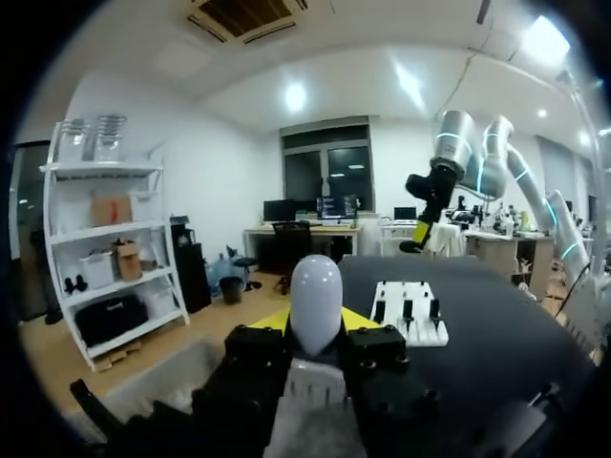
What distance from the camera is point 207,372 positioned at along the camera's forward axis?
0.655 ft

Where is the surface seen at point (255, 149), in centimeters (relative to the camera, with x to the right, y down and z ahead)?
(-100.1, -142.5, 309.6)

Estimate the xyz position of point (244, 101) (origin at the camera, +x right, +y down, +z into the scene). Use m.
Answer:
(-0.914, -1.732, 2.112)

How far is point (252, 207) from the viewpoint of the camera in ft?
10.234

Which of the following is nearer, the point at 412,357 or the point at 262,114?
the point at 412,357

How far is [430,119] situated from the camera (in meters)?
2.460

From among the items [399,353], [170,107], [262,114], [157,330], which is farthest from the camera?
[262,114]

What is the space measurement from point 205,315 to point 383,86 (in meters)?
3.263

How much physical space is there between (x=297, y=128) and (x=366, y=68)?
6.285 feet

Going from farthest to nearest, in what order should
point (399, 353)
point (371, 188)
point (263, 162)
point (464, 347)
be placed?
point (263, 162)
point (371, 188)
point (464, 347)
point (399, 353)

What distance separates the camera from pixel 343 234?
7.921 feet

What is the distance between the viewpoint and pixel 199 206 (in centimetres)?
214.6

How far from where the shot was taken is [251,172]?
10.020ft

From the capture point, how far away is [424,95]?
6.181 feet

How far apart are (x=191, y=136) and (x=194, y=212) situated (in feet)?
3.100

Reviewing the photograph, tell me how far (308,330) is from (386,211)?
3082 millimetres

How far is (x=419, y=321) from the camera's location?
1.132 ft

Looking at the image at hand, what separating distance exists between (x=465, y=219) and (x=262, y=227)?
272.4cm

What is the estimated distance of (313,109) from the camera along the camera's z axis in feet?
8.433

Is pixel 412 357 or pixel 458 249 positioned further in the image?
pixel 458 249

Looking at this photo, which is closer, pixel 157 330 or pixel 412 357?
pixel 412 357

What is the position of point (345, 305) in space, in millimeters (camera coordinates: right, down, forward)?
(76, 179, 471)

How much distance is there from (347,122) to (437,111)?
152.1cm
